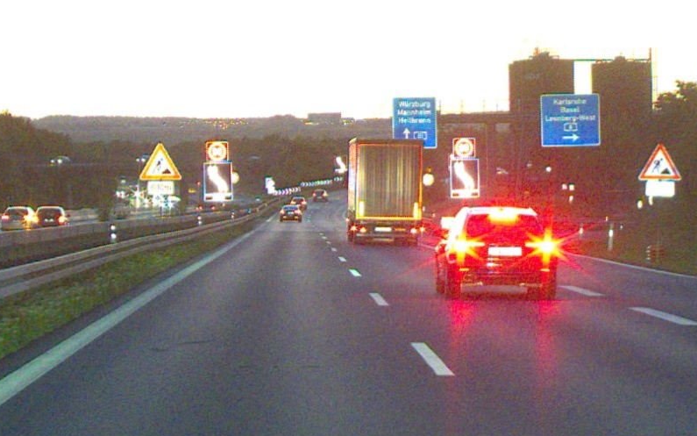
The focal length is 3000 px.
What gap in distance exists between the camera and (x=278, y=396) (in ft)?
76.2

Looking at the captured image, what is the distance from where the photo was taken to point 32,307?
117ft

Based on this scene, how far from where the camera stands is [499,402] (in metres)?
22.6

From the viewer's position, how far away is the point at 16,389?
23942mm

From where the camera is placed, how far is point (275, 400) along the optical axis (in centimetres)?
2297

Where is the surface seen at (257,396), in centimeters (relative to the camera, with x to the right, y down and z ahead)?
(-70, 137, 2328)

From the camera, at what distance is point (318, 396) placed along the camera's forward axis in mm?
23333

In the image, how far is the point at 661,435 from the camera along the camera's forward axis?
19.5 metres

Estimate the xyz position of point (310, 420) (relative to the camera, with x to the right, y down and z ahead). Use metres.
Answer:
(-0.26, 1.39, 20.65)

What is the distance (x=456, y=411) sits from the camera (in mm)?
21581

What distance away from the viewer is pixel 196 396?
23106mm
